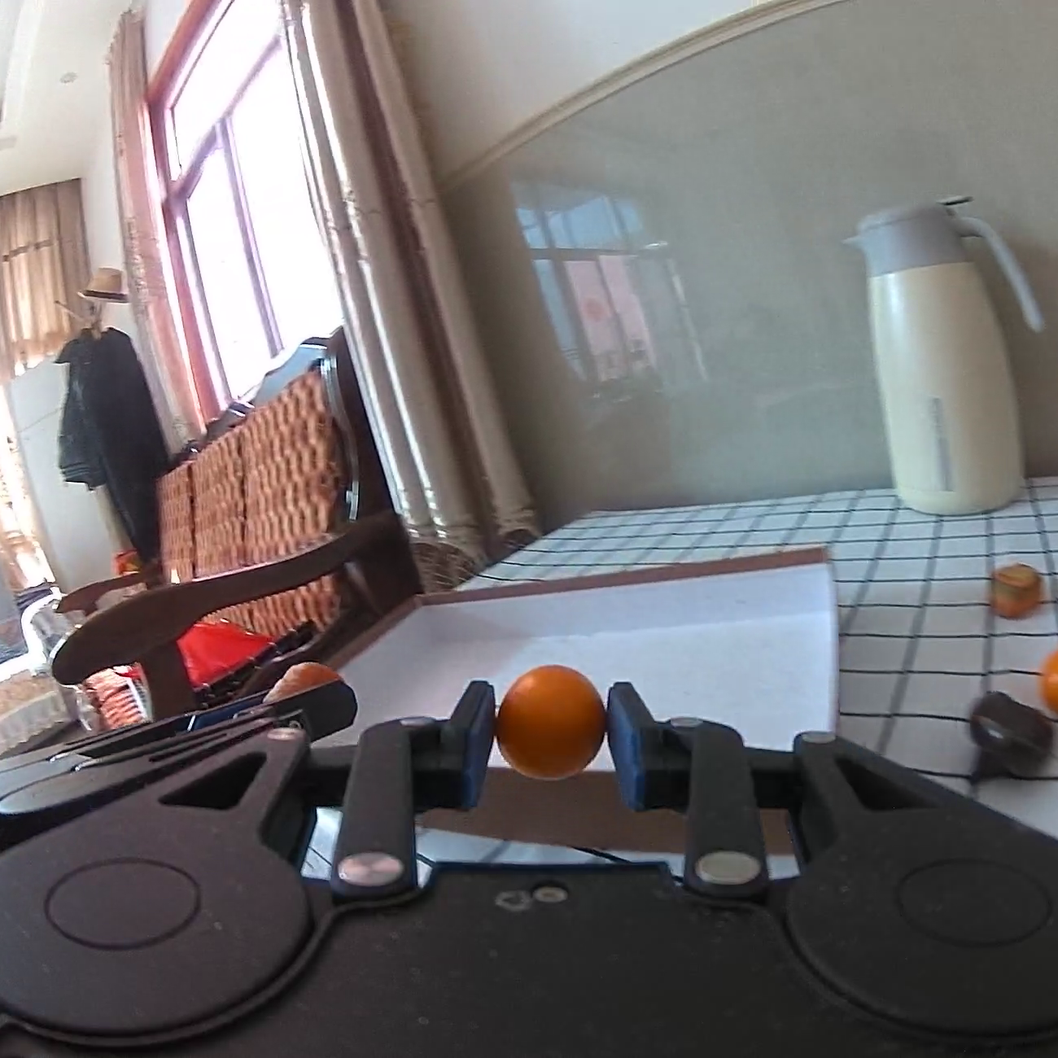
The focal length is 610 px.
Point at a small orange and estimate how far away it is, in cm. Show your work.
Pixel: (550, 721)
Edge pixels: (550, 665), (550, 779)
Span in the image = 779 − 665 = 114 px
True span ≈ 2.5 cm
Distance = focal length × true span / span in the image = 610 × 2.5 / 114 = 13.4 cm
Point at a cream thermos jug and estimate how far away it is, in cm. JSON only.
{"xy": [939, 347], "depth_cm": 39.5}
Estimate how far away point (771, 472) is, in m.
0.657
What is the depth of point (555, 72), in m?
0.621
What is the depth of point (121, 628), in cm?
59.8
